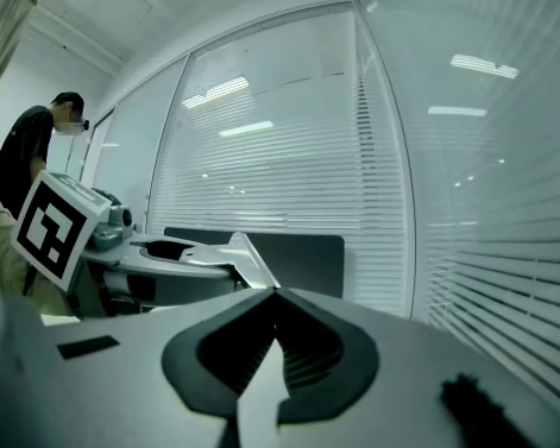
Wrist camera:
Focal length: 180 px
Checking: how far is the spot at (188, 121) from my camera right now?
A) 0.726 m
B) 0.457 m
A)
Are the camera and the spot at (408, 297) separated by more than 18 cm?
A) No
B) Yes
B)
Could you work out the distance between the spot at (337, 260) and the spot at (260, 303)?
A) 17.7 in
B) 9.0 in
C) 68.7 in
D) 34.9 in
A)
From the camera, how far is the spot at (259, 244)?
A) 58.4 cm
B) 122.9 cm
A)
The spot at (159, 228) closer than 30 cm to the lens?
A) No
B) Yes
A)
